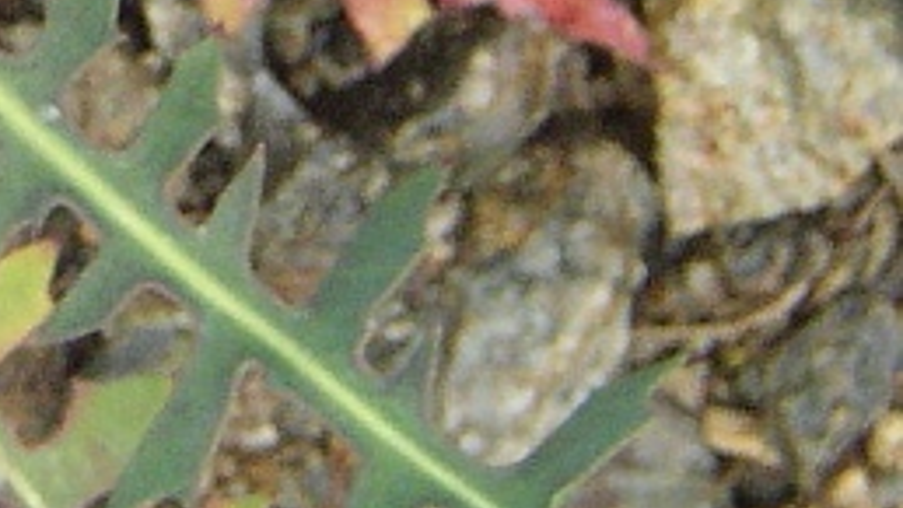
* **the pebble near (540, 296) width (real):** 1.4 cm
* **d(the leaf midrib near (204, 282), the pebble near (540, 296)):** 3.7 cm
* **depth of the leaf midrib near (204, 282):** 22.3 cm
